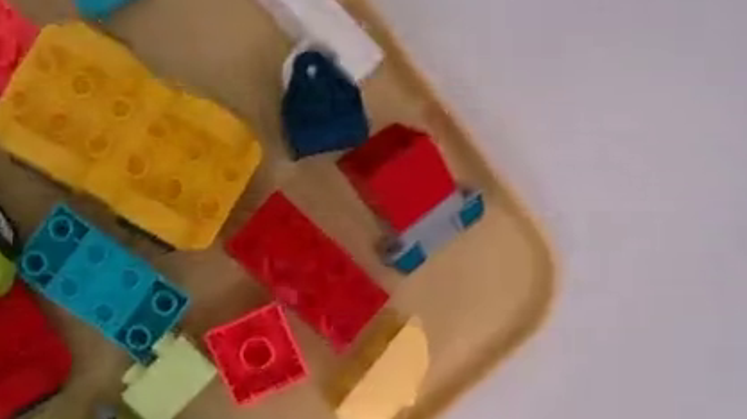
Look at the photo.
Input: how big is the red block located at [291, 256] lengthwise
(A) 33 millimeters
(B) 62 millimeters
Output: (B) 62 millimeters
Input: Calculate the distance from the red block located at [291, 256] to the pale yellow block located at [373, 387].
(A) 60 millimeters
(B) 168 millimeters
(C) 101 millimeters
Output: (A) 60 millimeters
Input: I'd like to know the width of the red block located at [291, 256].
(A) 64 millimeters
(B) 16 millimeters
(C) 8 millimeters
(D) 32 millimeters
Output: (D) 32 millimeters
